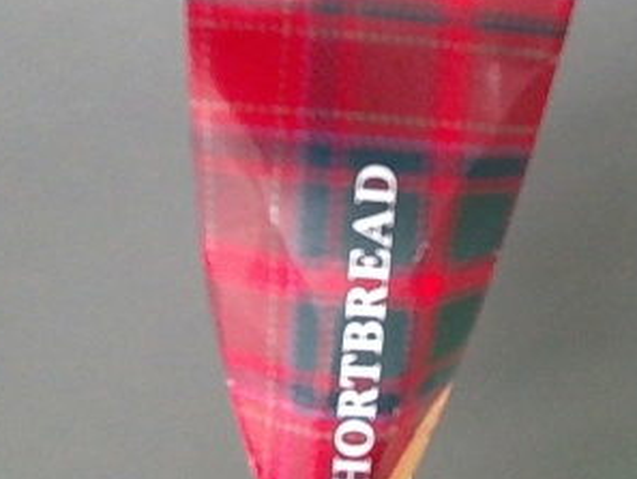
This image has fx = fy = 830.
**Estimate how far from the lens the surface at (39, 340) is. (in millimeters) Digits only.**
615

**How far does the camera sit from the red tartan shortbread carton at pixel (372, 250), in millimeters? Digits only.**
87

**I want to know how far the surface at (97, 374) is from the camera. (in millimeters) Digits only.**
622

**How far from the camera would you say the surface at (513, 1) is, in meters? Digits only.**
0.081

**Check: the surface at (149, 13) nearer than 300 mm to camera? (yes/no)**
No.

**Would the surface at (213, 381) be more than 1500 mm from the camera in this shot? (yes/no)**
No.

